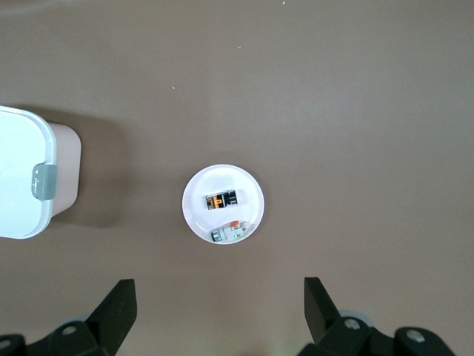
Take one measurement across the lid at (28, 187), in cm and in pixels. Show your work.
Physical size ≈ 22.8 cm
Opposite edges: (28, 112), (28, 236)
Apparent size = 236 - 112 = 124 px
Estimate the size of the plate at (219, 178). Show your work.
Physical size ≈ 18.5 cm
Opposite edges: (182, 204), (264, 204)
Apparent size = 264 - 182 = 82 px
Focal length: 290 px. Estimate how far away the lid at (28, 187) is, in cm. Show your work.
Depth = focal length · physical size / apparent size = 290 · 22.8 / 124 = 53.3 cm
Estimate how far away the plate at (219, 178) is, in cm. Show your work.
Depth = focal length · physical size / apparent size = 290 · 18.5 / 82 = 65.4 cm
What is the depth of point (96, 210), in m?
0.677
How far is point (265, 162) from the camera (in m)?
0.648
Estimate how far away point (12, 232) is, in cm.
52.9
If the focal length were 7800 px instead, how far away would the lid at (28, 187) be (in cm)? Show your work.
Depth = focal length · physical size / apparent size = 7800 · 22.8 / 124 = 1434.2 cm
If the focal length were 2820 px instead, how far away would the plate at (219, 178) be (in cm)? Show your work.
Depth = focal length · physical size / apparent size = 2820 · 18.5 / 82 = 636.2 cm
